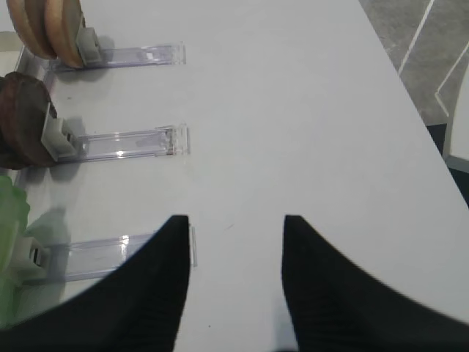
**Tell me whether the patties at (22, 121) sits left of the fingers. True or false?**
true

**How far away along the pointing direction is the patties at (22, 121) from the gripper fingertips?**
I'd say 8.1 inches.

